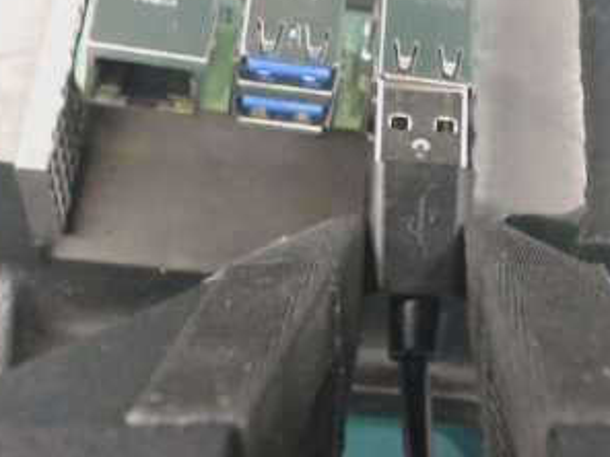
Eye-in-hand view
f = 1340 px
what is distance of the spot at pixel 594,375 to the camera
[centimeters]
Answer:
9.8 cm
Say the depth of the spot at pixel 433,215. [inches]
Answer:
6.6 in
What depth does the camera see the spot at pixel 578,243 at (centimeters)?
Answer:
19.5 cm
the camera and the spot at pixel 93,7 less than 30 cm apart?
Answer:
Yep
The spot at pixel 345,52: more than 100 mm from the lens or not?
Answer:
Yep
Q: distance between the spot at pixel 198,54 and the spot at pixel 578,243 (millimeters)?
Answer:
62 mm
